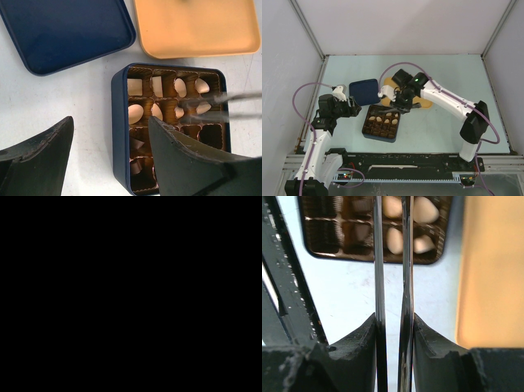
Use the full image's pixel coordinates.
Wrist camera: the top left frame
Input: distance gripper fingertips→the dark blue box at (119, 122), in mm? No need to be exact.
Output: 110
